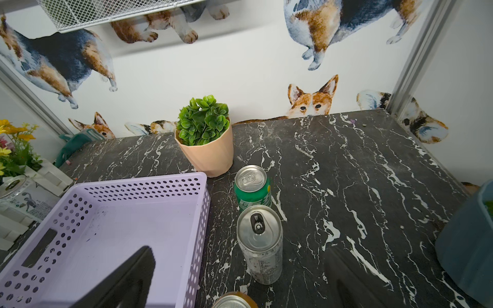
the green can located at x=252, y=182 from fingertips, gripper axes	20 mm right, 78 mm down and 178 mm forward
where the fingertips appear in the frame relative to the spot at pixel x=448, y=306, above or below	above
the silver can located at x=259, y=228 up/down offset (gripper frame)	75 mm down
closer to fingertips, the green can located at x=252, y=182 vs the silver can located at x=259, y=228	the silver can
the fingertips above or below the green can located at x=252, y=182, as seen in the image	below
